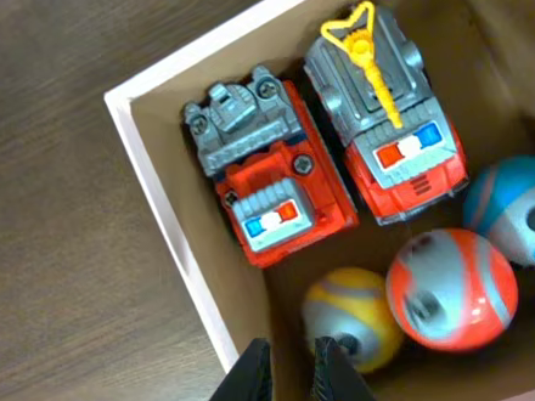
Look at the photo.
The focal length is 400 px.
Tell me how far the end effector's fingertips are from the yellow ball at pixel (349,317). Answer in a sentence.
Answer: Distance from the claw tips to the yellow ball at pixel (349,317) is estimated at 113 millimetres.
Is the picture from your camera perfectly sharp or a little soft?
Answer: A little soft
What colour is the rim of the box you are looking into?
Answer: The rim of the box is white.
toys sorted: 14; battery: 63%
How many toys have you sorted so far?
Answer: I have sorted 14 toys so far.
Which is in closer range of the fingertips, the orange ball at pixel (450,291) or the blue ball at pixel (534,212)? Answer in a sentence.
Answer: From the fingertips, the nearer of the orange ball at pixel (450,291) and the blue ball at pixel (534,212) is the orange ball.
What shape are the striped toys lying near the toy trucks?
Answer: Round, like balls
